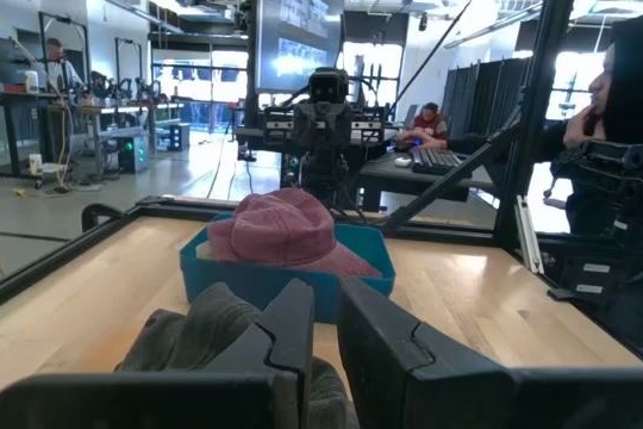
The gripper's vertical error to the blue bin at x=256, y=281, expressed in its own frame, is 16 centimeters down.
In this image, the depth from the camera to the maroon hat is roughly 43 centimeters.
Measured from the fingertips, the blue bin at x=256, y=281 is 34 centimeters away.
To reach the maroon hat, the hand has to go left.
